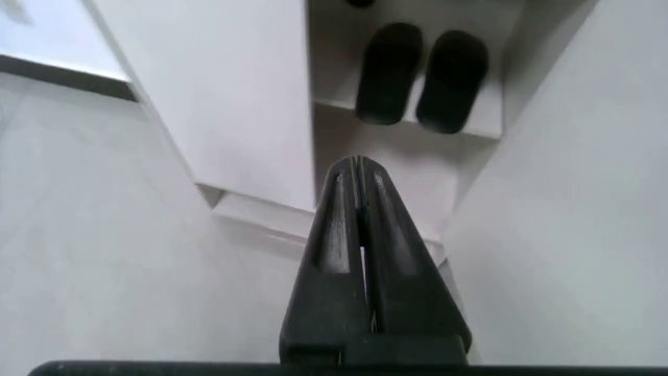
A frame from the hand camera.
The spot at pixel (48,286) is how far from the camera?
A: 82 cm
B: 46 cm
A
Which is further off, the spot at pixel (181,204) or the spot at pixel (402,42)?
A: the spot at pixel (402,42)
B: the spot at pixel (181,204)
B
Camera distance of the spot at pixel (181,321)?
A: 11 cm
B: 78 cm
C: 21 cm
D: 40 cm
B
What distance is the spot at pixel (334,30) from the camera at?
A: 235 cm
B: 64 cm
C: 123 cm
B
